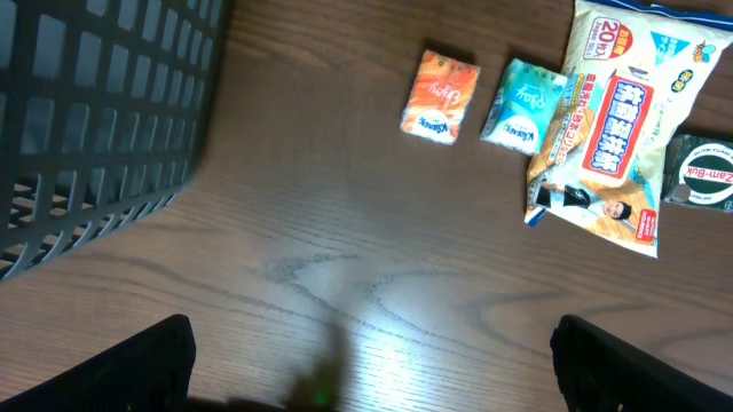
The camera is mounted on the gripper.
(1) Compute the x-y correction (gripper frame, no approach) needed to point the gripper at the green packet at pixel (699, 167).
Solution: right 30 centimeters and down 4 centimeters
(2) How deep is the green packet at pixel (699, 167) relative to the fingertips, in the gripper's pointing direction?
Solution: 25 centimeters
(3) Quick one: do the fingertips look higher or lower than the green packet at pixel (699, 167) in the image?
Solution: lower
